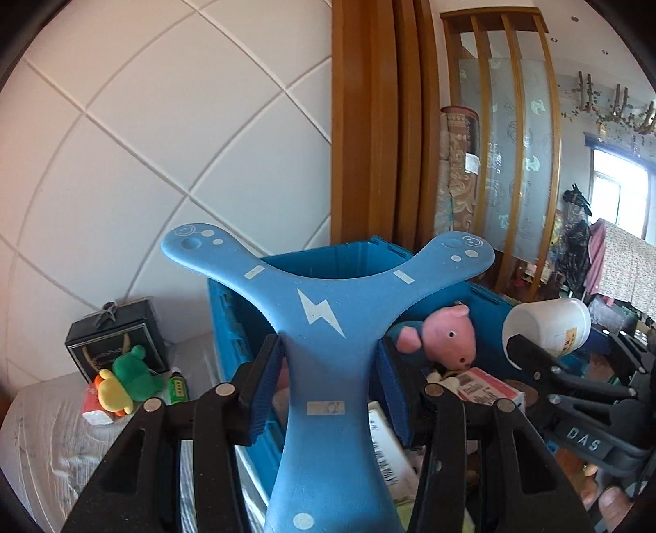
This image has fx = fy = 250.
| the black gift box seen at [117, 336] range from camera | 44.9 centimetres |
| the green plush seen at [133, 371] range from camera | 43.6 centimetres |
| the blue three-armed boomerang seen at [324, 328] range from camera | 12.2 centimetres |
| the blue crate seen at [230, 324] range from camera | 29.0 centimetres |
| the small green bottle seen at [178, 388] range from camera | 47.1 centimetres |
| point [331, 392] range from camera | 10.3 centimetres |
